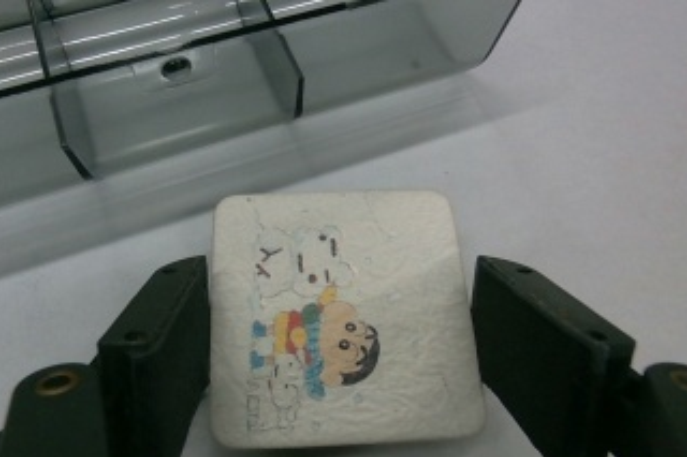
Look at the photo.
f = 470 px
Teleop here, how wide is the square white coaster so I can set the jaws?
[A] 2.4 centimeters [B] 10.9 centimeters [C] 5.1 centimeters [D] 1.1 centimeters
C
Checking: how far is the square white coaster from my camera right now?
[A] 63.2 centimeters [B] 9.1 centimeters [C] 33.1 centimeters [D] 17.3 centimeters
B
